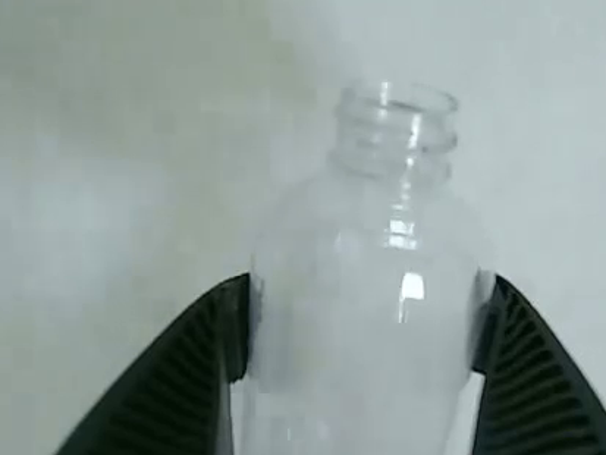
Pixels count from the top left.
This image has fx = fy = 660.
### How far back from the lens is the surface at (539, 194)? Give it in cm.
17.4 centimetres

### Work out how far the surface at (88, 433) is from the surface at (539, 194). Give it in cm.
12.9 centimetres

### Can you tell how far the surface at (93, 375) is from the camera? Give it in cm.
18.8 centimetres

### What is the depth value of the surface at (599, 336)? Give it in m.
0.191 metres

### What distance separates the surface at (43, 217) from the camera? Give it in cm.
17.1 centimetres

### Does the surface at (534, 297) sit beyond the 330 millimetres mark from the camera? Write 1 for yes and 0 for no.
0

